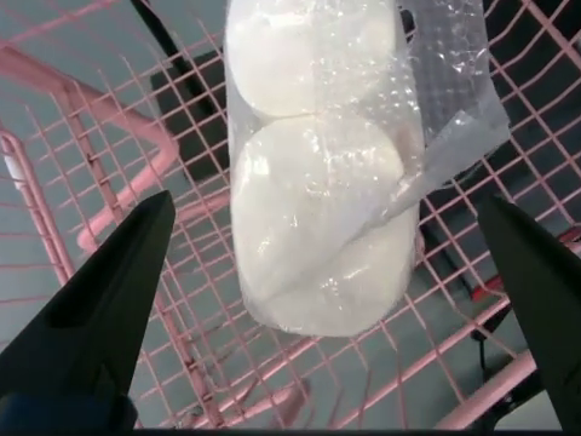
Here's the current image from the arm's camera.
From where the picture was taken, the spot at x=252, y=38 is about 140 mm away.
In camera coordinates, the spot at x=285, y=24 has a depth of 134 mm.
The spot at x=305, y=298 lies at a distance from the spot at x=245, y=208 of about 37 mm.
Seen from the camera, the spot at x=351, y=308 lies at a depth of 131 mm.
